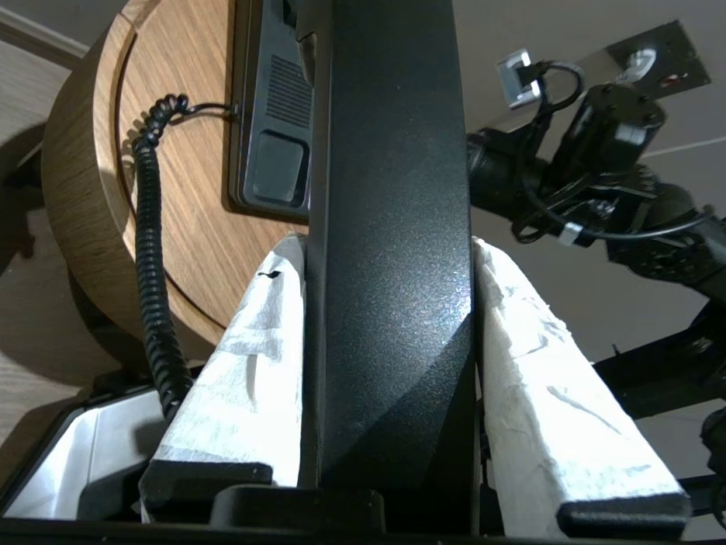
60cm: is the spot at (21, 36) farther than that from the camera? Yes
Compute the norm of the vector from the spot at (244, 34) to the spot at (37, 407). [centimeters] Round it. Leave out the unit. 74
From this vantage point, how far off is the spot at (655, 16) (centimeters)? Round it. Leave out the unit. 67
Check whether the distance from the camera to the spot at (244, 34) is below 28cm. No
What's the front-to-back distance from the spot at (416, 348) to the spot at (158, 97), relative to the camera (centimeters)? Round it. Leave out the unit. 30
